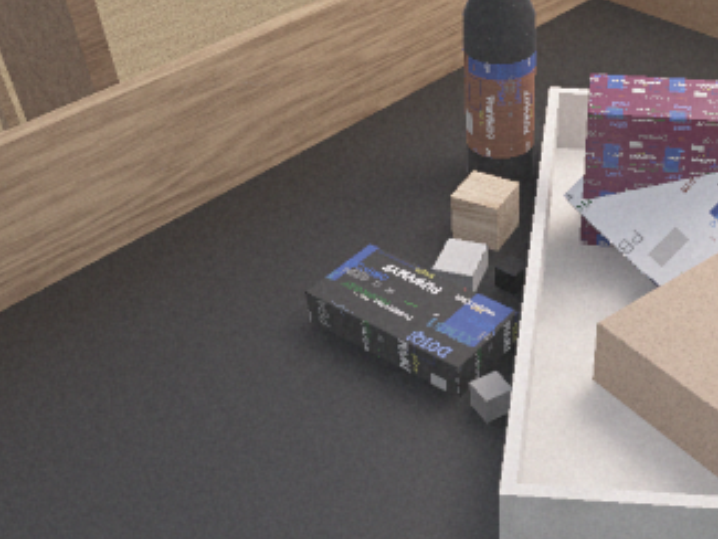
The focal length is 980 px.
Input: If you measured from the camera, how much farther would pixel (615, 51) be than the block at (484, 210)? (Unit: centimetres) Return JSON.
Output: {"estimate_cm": 35}
Input: From where the camera is, is pixel (564, 153) the more distant one compared to pixel (608, 266)? Return JSON.
Output: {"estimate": true}
Input: From the camera's point of view, is pixel (515, 213) more than 69 cm away? Return JSON.
Output: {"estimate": true}
Input: Compute the depth of the bottle at (500, 54) in camera coordinates. (Unit: centimetres) Return JSON.
Output: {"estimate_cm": 102}
Input: If I drew a straight line from the bottle at (500, 54) to the block at (484, 210), how long would it be? (Unit: centimetres) Return JSON.
Output: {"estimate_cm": 16}
Input: What's the z-distance of pixel (657, 135) from the camera? (Unit: centimetres) Return JSON.
Output: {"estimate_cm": 90}
Input: Find the depth of pixel (239, 328). (Unit: centimetres) Return JSON.
Output: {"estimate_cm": 97}
Input: Camera-to-pixel (597, 131) range? (Unit: centimetres) Return JSON.
Output: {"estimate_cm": 91}
